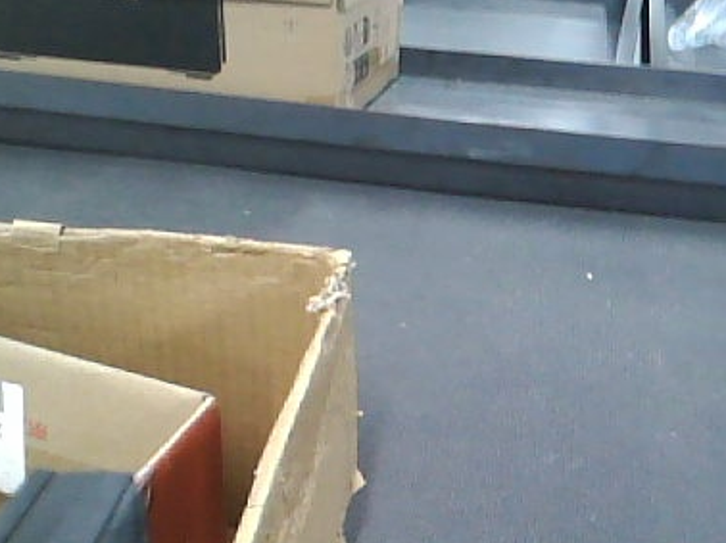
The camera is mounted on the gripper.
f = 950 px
Compared with the smaller inner box at (108, 421), is pixel (350, 118) closer to the camera? It may not be in the frame, in which case answer skip. No.
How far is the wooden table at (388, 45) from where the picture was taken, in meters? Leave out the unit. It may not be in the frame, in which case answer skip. skip
Give the pixel coordinates of a dark panel. It may not be in the frame, in which case answer skip. (96, 25)
For this image, is the dark ledge at (701, 160) less than 0.6 m away from the camera? It may not be in the frame, in which case answer skip. No.
